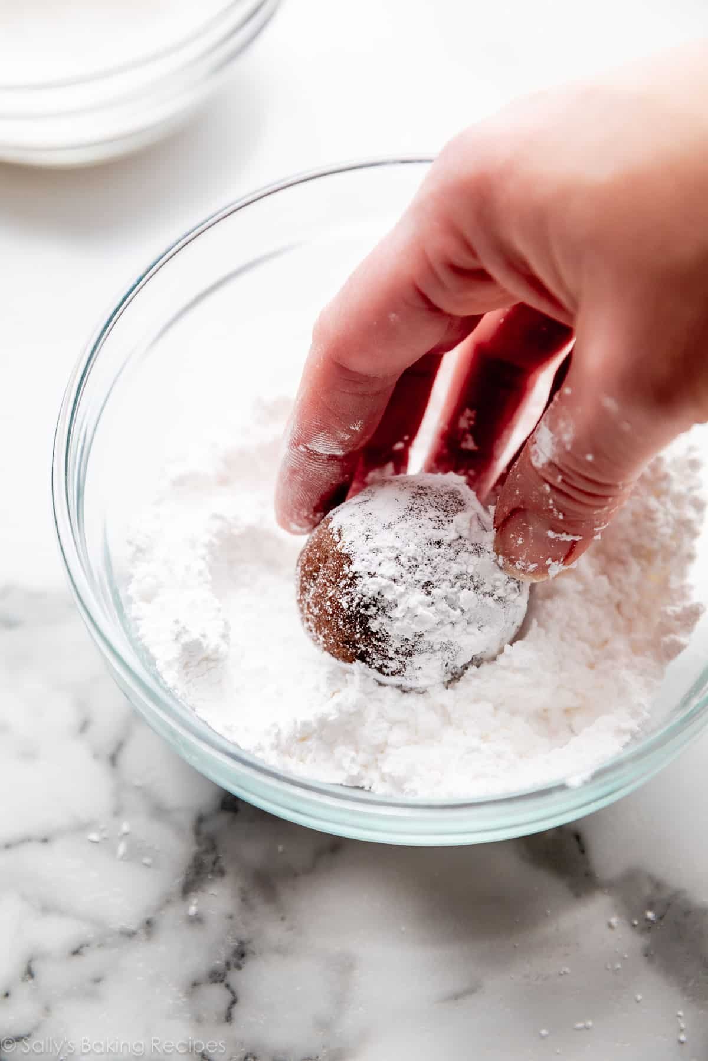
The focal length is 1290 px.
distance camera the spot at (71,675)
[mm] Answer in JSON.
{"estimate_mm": 251}

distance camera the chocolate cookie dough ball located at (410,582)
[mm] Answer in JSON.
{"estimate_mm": 225}

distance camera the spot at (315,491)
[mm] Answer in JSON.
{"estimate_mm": 246}

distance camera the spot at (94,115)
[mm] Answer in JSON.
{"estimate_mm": 264}

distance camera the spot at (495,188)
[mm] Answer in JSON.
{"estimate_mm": 189}

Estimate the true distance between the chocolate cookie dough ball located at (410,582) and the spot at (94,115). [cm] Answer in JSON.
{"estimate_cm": 12.0}

